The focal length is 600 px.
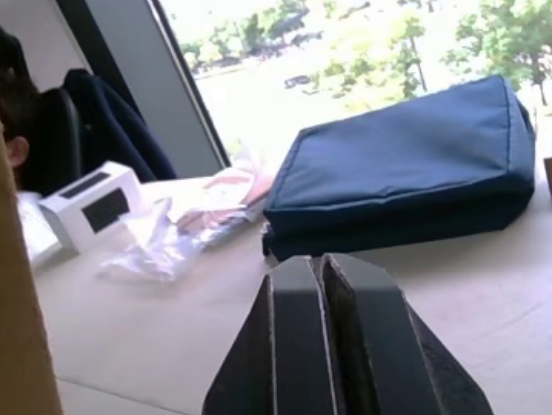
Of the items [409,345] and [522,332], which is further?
[522,332]

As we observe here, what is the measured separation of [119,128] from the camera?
1053 mm

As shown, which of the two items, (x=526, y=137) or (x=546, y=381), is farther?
(x=526, y=137)

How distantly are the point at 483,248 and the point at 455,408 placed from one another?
0.379 metres

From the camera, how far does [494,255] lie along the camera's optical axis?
1.332 ft

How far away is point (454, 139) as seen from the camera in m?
0.486

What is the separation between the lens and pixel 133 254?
67.4 cm

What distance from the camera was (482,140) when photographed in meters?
0.469

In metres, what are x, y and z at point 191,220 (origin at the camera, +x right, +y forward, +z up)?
(-0.090, 0.648, -0.015)

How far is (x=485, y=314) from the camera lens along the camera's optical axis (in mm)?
359

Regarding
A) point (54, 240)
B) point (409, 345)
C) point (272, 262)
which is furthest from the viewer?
point (54, 240)

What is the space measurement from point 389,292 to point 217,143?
123.8cm

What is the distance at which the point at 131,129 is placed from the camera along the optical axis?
109.1 centimetres

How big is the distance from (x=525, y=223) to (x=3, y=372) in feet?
1.321

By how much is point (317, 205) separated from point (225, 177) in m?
0.236

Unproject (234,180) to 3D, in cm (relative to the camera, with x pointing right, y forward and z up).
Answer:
(-4.6, 69.7, 3.0)

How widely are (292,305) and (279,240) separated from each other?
0.460 m

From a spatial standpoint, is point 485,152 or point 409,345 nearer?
point 409,345

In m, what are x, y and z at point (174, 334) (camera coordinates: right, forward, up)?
(-0.085, 0.506, -0.108)

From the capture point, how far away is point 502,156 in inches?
17.70

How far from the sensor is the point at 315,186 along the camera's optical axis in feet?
1.744

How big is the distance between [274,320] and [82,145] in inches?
40.30

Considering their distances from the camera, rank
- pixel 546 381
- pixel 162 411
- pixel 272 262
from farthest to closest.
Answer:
1. pixel 272 262
2. pixel 162 411
3. pixel 546 381
